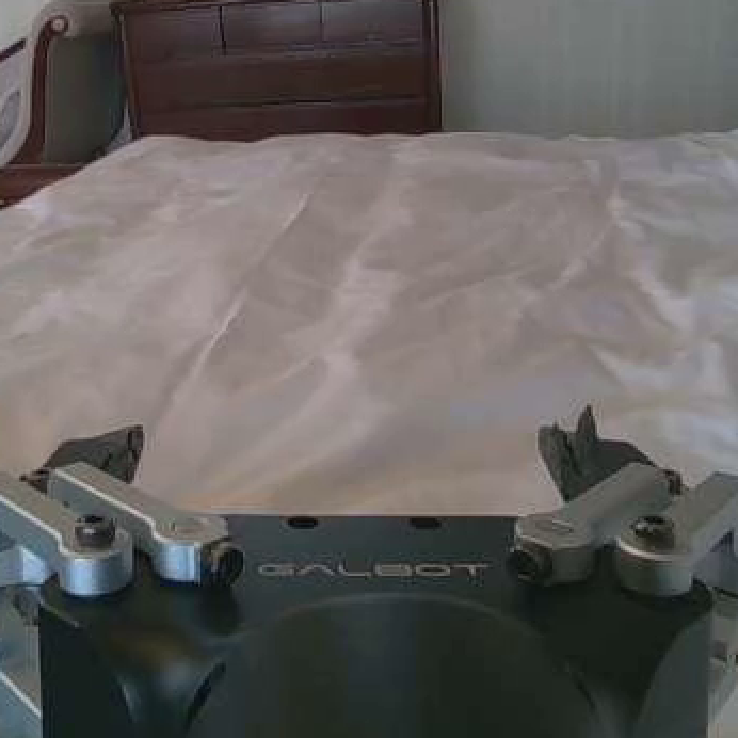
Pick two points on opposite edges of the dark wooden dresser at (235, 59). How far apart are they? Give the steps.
Physical size ≈ 112.6 cm
Edge pixels: (126, 64), (437, 52)
Size in the image = √((437 − 126)² + (64 − 52)²) = 311 px
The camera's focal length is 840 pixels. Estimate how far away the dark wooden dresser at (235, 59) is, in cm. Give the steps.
Depth = focal length × physical size / size in the image = 840 × 112.6 / 311 = 304.1 cm
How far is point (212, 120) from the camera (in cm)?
307.5
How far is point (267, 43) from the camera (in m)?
2.963
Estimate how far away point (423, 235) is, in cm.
96.1
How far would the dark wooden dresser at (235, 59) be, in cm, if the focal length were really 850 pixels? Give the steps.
Depth = focal length × physical size / size in the image = 850 × 112.6 / 311 = 307.7 cm
